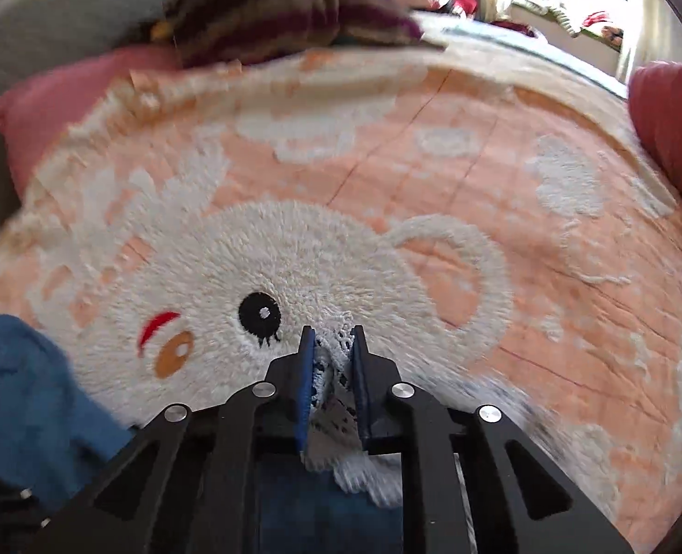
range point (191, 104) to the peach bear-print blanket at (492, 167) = 42 centimetres.
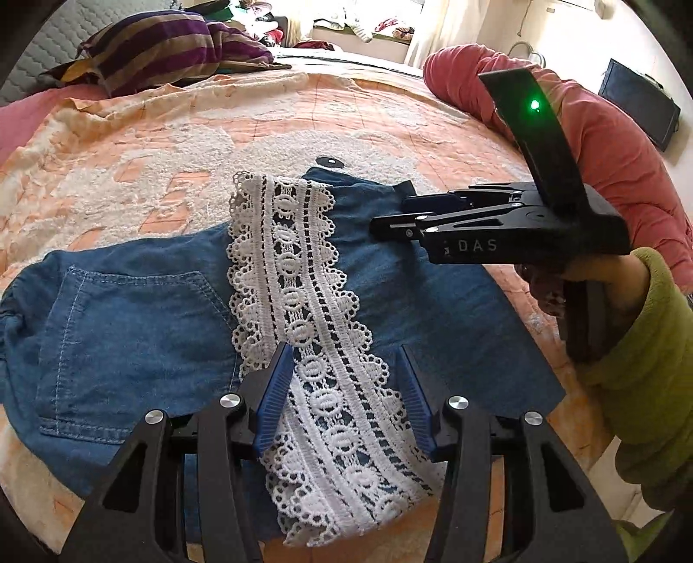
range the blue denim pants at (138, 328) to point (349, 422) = 12 centimetres.
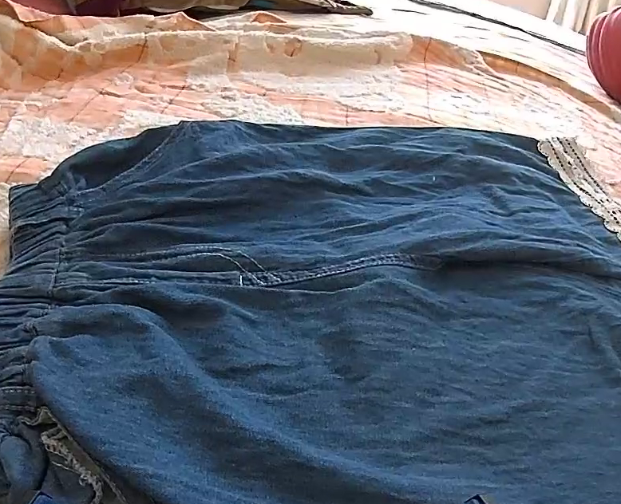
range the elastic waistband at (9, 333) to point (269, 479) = 12 centimetres.
